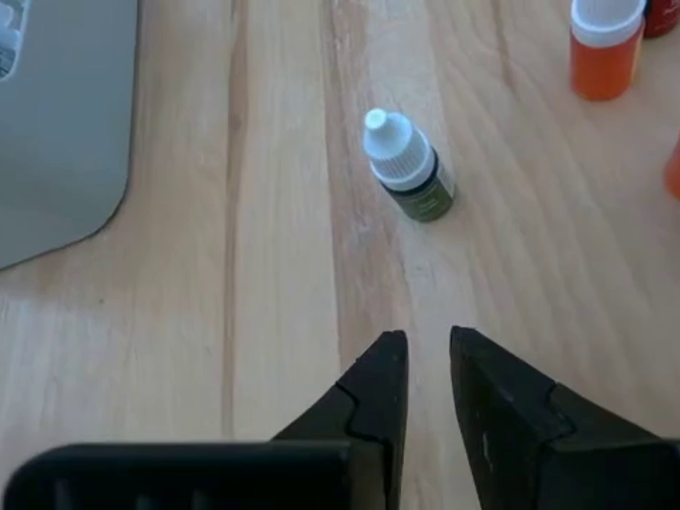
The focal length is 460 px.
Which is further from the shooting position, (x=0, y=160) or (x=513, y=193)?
(x=0, y=160)

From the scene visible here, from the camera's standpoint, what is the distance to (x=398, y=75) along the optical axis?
0.169m

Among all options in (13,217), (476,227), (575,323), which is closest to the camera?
(575,323)

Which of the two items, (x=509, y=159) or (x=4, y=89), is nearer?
(x=509, y=159)

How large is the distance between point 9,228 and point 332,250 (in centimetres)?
14.3

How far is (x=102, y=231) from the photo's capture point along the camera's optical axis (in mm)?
219

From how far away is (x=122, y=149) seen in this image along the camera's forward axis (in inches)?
8.77

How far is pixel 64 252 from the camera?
227 millimetres

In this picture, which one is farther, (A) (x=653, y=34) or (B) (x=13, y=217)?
(B) (x=13, y=217)

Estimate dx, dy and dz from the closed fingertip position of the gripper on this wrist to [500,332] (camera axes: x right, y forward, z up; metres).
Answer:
(0.025, 0.017, -0.001)

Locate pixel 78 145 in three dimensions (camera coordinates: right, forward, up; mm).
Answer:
(-107, 199, 45)

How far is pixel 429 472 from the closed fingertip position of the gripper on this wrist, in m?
0.041

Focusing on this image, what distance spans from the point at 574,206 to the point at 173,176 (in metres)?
0.163

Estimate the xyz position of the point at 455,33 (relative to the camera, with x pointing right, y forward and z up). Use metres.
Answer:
(0.042, 0.164, 0.081)

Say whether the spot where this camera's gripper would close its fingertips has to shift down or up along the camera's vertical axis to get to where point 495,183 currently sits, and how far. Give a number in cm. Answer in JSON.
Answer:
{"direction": "up", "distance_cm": 4.2}

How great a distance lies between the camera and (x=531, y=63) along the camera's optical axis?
146mm

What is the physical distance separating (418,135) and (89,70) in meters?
0.170

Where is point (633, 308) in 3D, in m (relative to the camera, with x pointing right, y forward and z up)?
(0.076, 0.111, -0.014)

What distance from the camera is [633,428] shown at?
5.8cm

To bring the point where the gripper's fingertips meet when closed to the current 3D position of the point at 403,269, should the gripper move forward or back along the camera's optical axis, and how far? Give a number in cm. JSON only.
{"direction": "forward", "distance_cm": 3.6}

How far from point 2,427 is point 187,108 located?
16.0 cm

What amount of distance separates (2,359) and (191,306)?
110 mm

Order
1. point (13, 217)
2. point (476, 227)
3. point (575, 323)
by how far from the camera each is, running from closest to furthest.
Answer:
point (575, 323) → point (476, 227) → point (13, 217)

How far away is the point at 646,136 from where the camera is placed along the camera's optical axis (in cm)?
12.5

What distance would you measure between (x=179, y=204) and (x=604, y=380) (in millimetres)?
171

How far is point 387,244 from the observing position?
149 mm

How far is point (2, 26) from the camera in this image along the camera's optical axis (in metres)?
0.234
